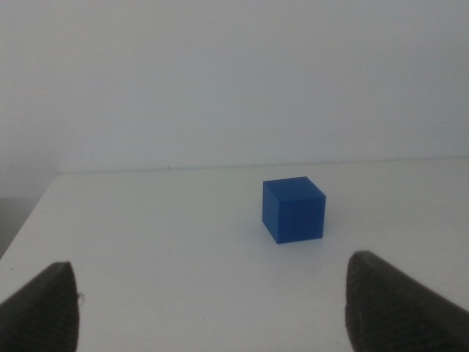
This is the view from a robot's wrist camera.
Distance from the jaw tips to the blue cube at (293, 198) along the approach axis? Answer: Looks like 30.8 cm.
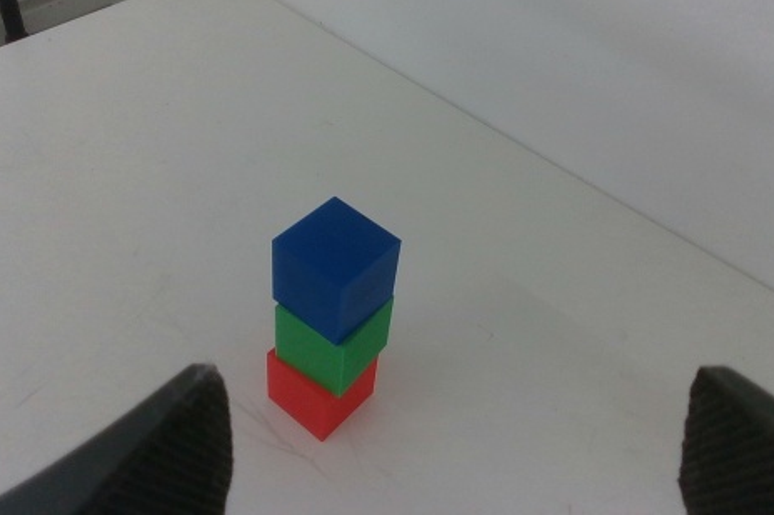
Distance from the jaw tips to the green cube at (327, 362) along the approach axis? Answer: Looks like 27.9 cm.
